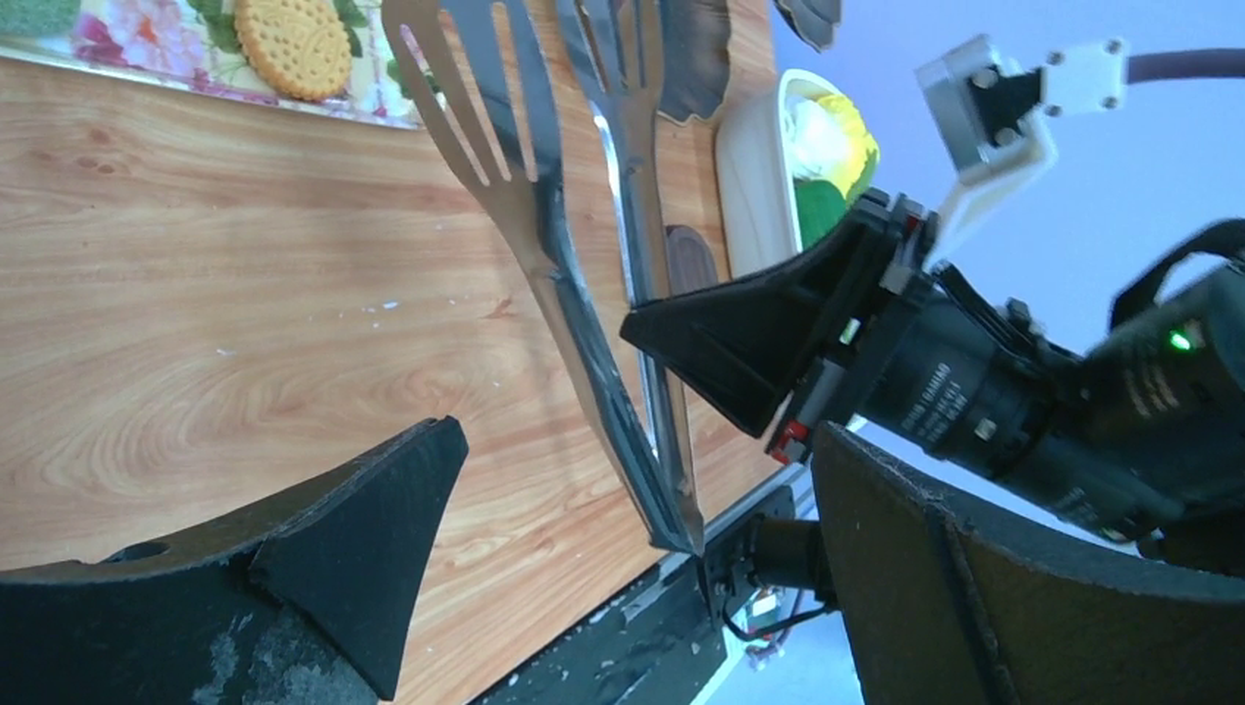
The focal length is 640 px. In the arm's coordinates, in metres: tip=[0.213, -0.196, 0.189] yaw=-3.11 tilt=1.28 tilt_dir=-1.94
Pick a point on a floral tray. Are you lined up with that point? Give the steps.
Floral tray: at (162, 43)
Where the gripper would land if lowered vertically: (261, 447)
Gap right in the picture ≈ -0.057 m
Gap up in the picture ≈ 0.148 m
Picture right, in the arm's axes = (cos(yaw), sin(yaw)) = (cos(-3.11), sin(-3.11)) = (-1.000, -0.032)
Picture up, in the arm's axes = (-sin(yaw), cos(yaw)) = (0.032, -1.000)
Move = gap right · picture right + gap up · picture up = -0.057 · (-1.000, -0.032) + 0.148 · (0.032, -1.000) = (0.062, -0.146) m
Target = tip + move = (0.213, -0.196) + (0.062, -0.146) = (0.275, -0.342) m
Length of the move = √(0.062² + (-0.146)²) = 0.159 m
Lined up (within 0.02 m)? 0.159 ≥ 0.02, so no
